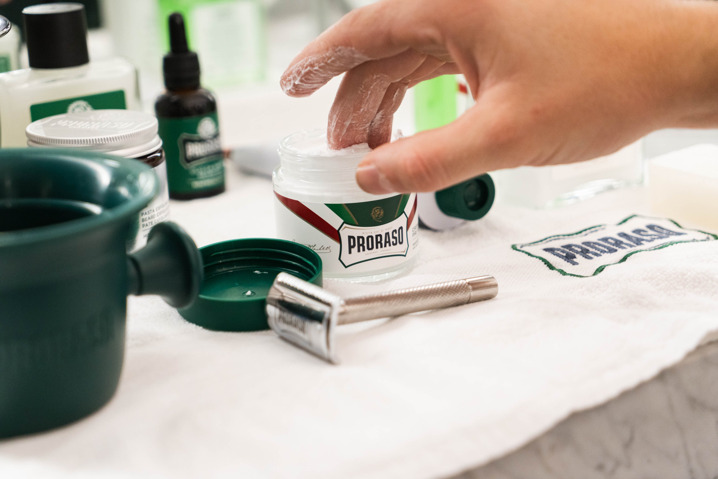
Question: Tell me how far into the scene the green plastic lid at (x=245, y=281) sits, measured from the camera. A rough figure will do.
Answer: The green plastic lid at (x=245, y=281) appears at a camera distance of 0.44 meters.

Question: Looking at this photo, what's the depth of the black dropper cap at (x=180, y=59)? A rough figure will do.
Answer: Relative to the camera, the black dropper cap at (x=180, y=59) sits at a depth of 0.53 meters.

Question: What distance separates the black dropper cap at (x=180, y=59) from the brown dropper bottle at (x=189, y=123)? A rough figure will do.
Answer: Going straight from the black dropper cap at (x=180, y=59) to the brown dropper bottle at (x=189, y=123) covers 0.03 meters.

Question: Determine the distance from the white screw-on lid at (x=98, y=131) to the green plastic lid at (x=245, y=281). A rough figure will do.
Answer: The 3D distance between the white screw-on lid at (x=98, y=131) and the green plastic lid at (x=245, y=281) comes to 0.09 meters.

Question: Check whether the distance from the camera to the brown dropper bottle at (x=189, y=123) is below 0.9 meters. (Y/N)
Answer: Y

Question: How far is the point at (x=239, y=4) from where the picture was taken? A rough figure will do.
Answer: The point at (x=239, y=4) has a depth from the camera of 0.68 meters.

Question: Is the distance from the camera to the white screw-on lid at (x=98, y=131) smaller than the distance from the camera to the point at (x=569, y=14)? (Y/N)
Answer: N

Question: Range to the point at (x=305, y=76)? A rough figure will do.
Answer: The distance between the lens and the point at (x=305, y=76) is 0.44 meters.

